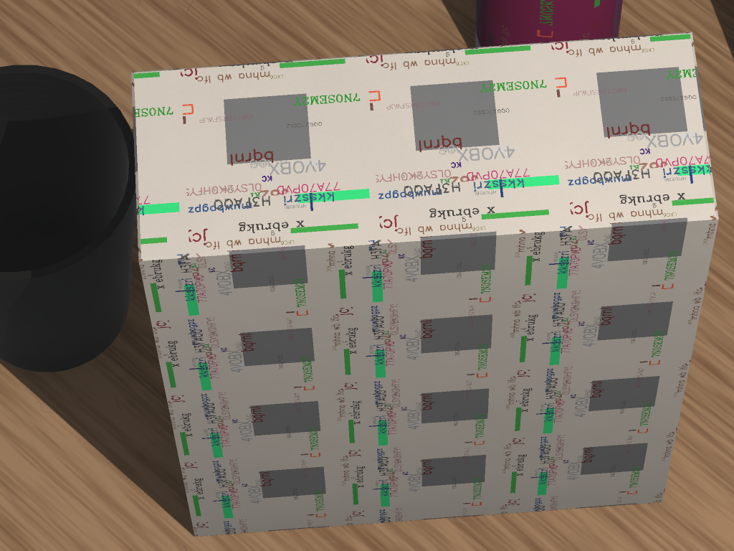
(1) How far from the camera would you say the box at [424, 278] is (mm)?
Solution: Roughly 804 millimeters
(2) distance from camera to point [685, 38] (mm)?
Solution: Roughly 809 millimeters
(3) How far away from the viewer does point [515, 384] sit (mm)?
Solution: Roughly 875 millimeters
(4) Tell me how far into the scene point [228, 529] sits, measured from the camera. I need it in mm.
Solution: Roughly 966 millimeters
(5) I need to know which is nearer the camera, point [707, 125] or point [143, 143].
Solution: Point [143, 143]
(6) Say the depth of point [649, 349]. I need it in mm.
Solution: Roughly 858 millimeters
